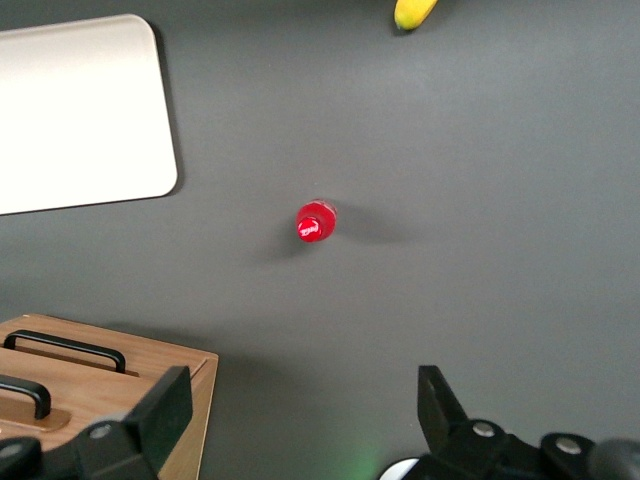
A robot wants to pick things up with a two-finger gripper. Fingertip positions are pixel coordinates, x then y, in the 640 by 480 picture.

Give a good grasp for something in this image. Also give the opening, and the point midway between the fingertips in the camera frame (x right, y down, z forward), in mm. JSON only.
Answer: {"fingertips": [[280, 217], [346, 229]], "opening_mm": 80, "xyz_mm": [-13, -20, 465]}

